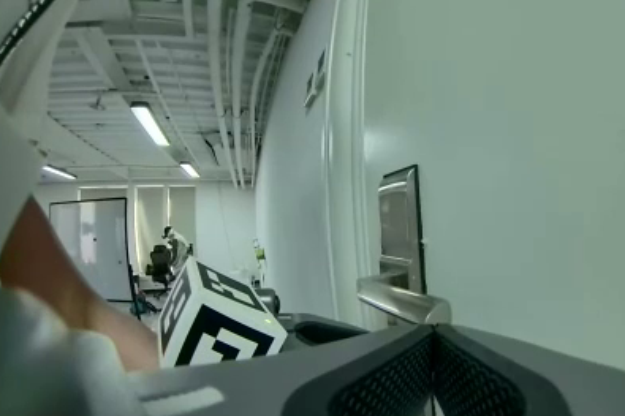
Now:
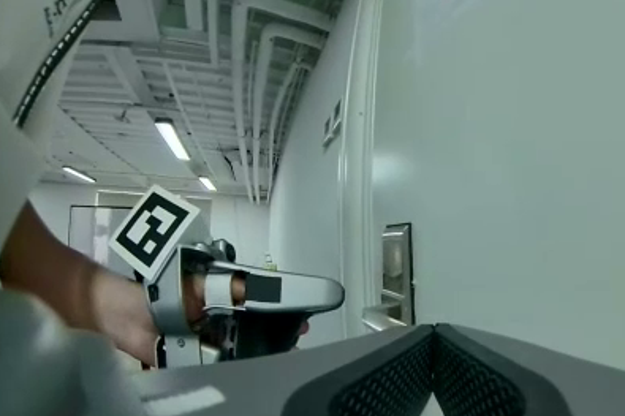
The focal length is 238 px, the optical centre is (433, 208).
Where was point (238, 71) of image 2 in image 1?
[215, 44]
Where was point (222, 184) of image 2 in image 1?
[204, 169]
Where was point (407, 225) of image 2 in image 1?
[412, 169]
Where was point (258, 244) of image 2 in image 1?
[245, 230]
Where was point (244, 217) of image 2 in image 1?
[229, 203]
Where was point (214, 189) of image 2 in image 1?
[197, 175]
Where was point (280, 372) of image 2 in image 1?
on the gripper
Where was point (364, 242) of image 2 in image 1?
[356, 202]
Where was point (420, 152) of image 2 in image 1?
[428, 75]
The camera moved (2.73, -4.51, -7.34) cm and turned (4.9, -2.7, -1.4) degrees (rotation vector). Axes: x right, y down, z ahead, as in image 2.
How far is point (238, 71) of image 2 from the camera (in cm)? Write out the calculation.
Same point in image 1: (215, 44)
Lens distortion: too large to triangulate
Depth ≈ 118.3 cm
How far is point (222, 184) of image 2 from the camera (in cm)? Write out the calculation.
Same point in image 1: (204, 169)
Lens distortion: too large to triangulate
Depth ≈ 341.5 cm
